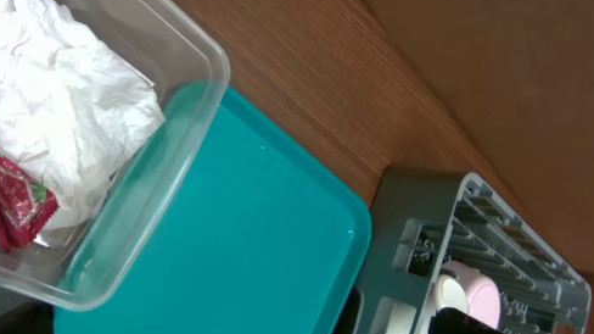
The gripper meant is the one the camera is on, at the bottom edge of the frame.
What does the arm have to do, in the gripper's frame, to bring its fingertips to the teal tray at (209, 329)?
A. left 0.033 m, down 0.230 m and forward 0.216 m
B. left 0.033 m, up 0.230 m and forward 0.216 m
C. right 0.033 m, up 0.230 m and forward 0.216 m
D. right 0.033 m, down 0.230 m and forward 0.216 m
A.
what's the side-to-side gap from the fingers to the white napkin at (48, 94)
A. right 0.133 m
B. left 0.133 m
B.
In a straight line, how far is the red wrapper at (17, 204) from the fingertips?
A. 0.217 m
B. 0.123 m
C. 0.384 m
D. 0.678 m
A.
Is the white napkin at (48, 94) still farther away than 0.38 m along the line the tool tip is pointing?
A. Yes
B. No
B.
Find the gripper-frame vertical offset from the pointing axis to the white napkin at (48, 94).
up 0.008 m
